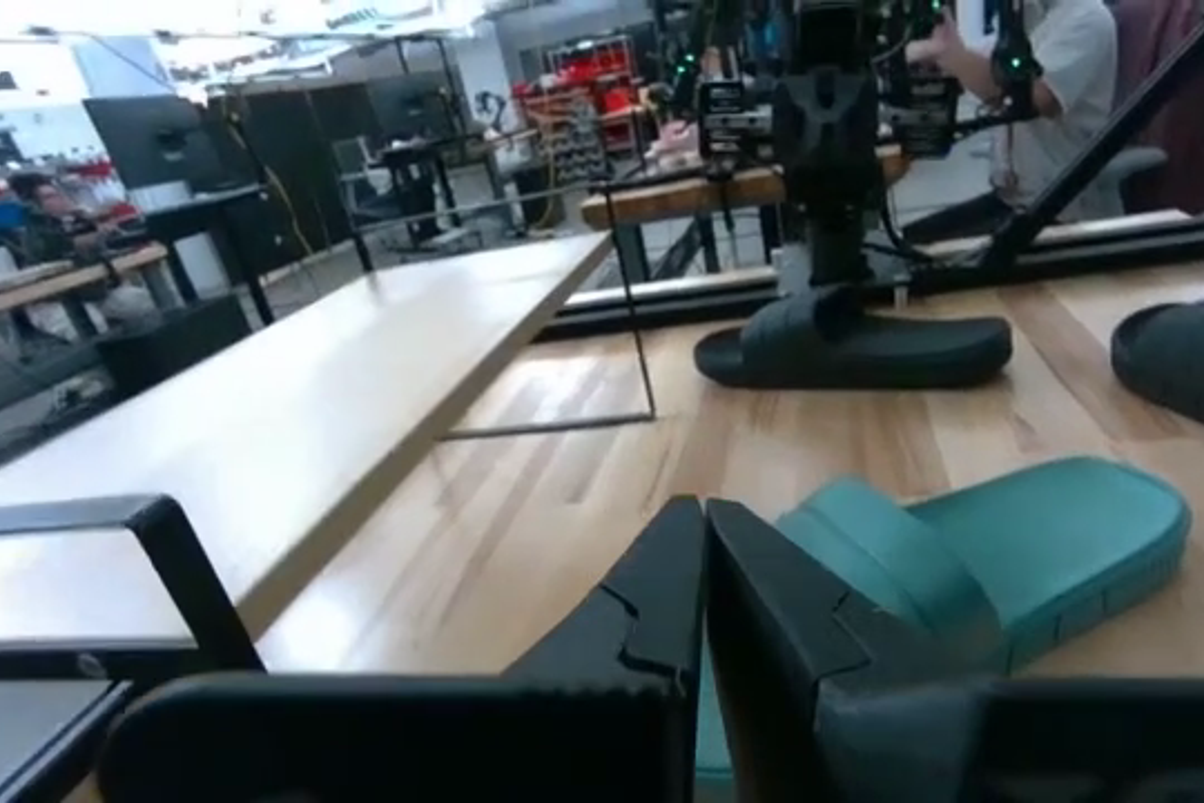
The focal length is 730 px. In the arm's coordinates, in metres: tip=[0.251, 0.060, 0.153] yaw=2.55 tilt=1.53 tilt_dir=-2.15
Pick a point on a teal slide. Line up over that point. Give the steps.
Teal slide: pixel (1022, 556)
Where the gripper would land: below the image
Offset right in the image ≈ 0.120 m
Offset up in the image ≈ 0.166 m
Image right, in the arm's axes = (cos(yaw), sin(yaw)) = (cos(2.55), sin(2.55)) = (-0.830, 0.558)
Image up, in the arm's axes = (-sin(yaw), cos(yaw)) = (-0.558, -0.830)
Move = offset right × image right + offset up × image up = 0.120 × (-0.830, 0.558) + 0.166 × (-0.558, -0.830) = (-0.192, -0.071) m
Goal = tip + move = (0.251, 0.060) + (-0.192, -0.071) = (0.059, -0.011) m
Distance to move = √((-0.192)² + (-0.071)²) = 0.205 m
Lined up already (within 0.02 m)? 0.205 ≥ 0.02, so no
